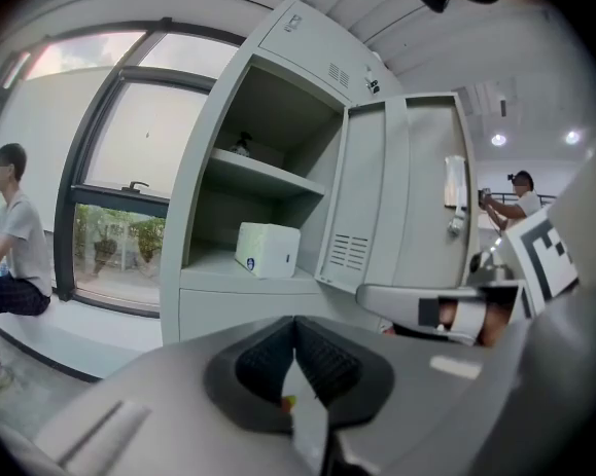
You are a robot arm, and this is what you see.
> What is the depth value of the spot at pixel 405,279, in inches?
8.4 in.
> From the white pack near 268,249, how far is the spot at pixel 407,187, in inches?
9.8 in.
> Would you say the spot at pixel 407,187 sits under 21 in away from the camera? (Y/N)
Y.
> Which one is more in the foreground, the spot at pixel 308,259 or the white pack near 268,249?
The white pack near 268,249.
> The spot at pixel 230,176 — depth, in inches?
13.5 in.
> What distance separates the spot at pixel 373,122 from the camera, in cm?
27.3 cm.
